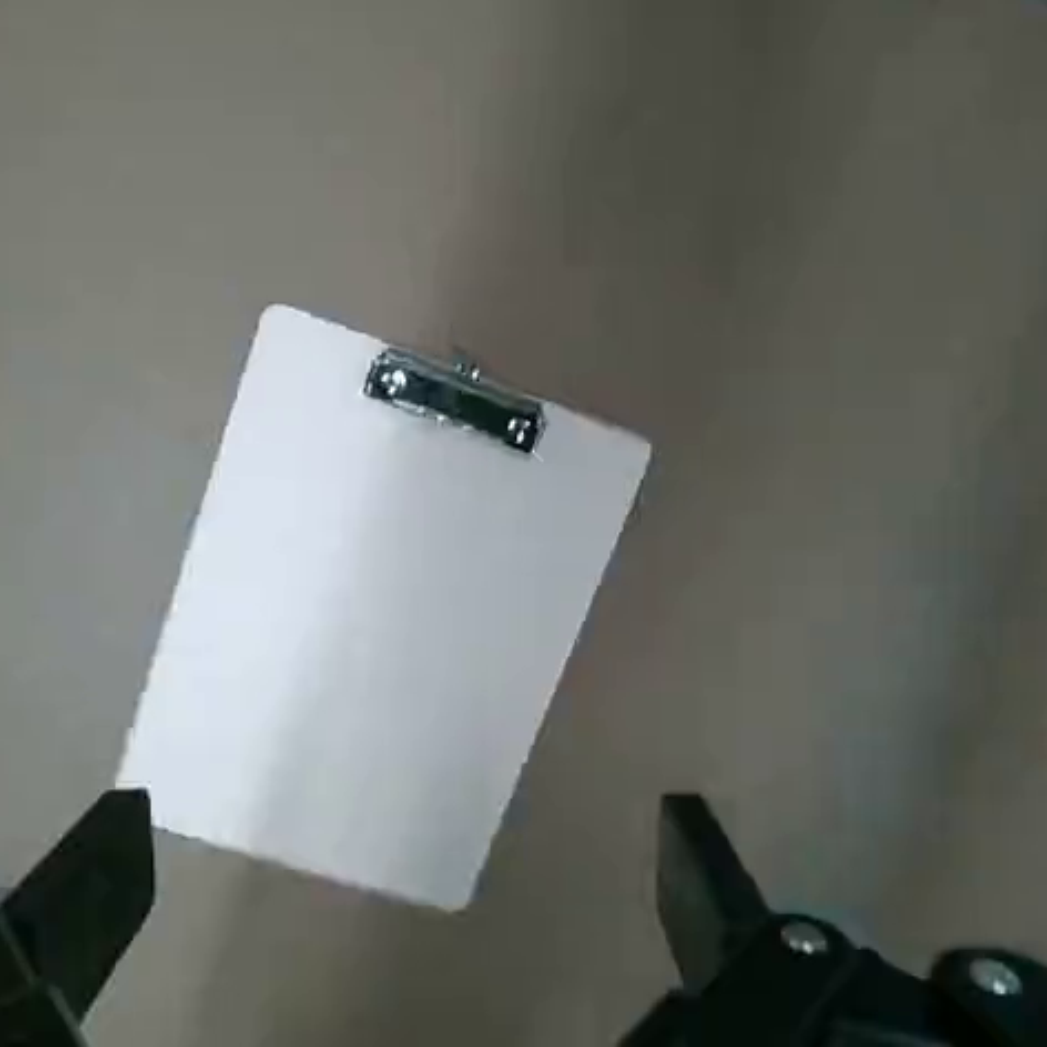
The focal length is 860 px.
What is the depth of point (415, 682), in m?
0.497
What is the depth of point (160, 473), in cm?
46.3
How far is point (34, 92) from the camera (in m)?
0.422
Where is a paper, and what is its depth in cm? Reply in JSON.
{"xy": [378, 628], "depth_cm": 48.8}
